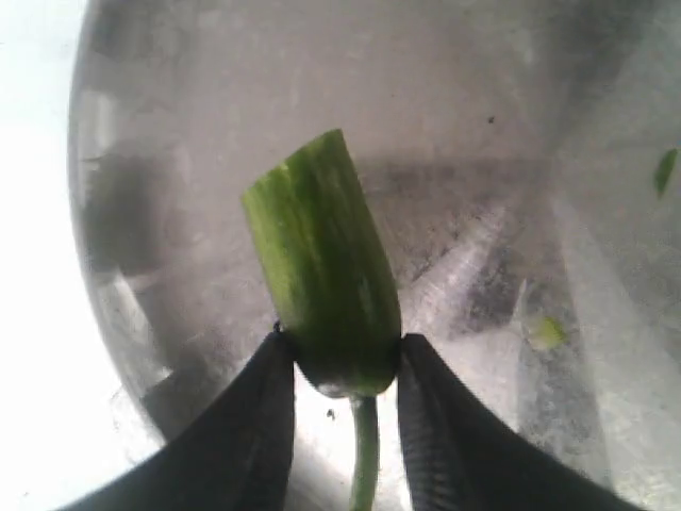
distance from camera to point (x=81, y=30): 163mm
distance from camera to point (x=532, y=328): 141mm
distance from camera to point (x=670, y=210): 131mm
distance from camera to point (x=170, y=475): 67mm
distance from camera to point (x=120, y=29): 145mm
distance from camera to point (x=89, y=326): 178mm
